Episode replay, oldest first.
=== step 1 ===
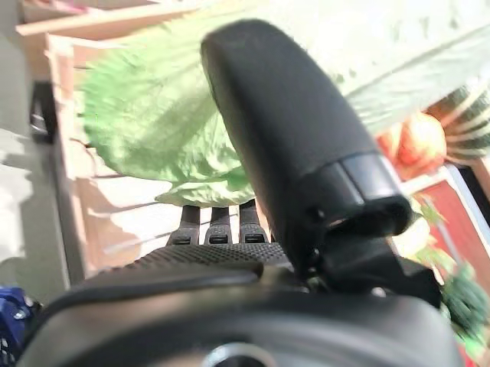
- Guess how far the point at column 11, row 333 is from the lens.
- The estimated depth of the point at column 11, row 333 from the camera is 33.3 cm.
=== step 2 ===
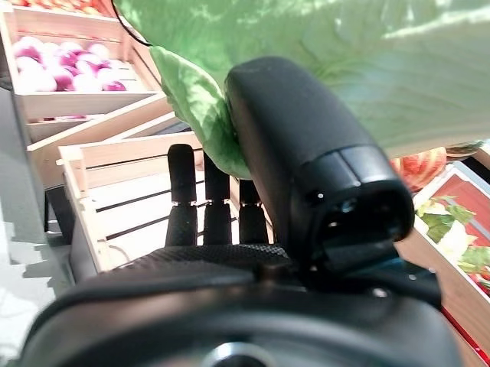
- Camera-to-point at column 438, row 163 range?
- Measured from the camera, the point at column 438, row 163 is 42.2 cm away.
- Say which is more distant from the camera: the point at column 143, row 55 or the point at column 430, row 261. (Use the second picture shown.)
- Between the point at column 143, row 55 and the point at column 430, row 261, the more distant from the lens is the point at column 143, row 55.
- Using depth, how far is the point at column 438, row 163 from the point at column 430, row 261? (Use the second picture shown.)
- Taking depth into account, the point at column 438, row 163 and the point at column 430, row 261 are 18.1 cm apart.
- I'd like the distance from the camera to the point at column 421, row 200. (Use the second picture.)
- The camera depth at the point at column 421, row 200 is 44.1 cm.
